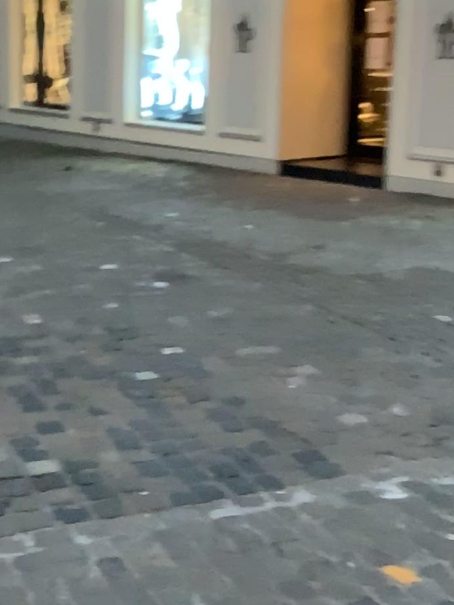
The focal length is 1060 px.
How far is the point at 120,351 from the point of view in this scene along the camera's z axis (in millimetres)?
4409

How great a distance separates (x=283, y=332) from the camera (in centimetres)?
473

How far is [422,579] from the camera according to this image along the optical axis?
8.78ft

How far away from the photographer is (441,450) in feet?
11.6

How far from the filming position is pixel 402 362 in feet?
14.5

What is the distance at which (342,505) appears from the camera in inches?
122

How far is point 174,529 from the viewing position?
2922 millimetres
